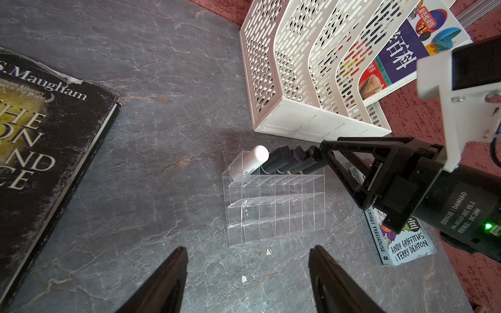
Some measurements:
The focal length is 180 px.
What is the projected distance from the fingertips to the white lipstick located at [256, 159] along the approach direction, in meters? Answer: 0.106 metres
How far do I shift left or right to line up with the white lipstick located at [256, 159], in meters? Answer: Right: 0.009 metres
